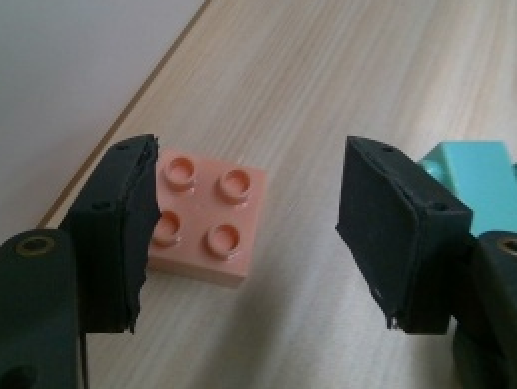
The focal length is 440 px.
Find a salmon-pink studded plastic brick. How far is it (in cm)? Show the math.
Location: (209, 189)
Edges: (191, 276), (214, 162)
Size in pixels = √((214 - 191)² + (276 - 162)²) = 116 px
Actual size ≈ 3.3 cm
Distance from the camera = focal length · actual size / size in pixels = 440 · 3.3 / 116 = 12.5 cm
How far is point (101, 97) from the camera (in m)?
0.12
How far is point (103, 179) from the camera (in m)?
0.08
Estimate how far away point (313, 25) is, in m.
0.18
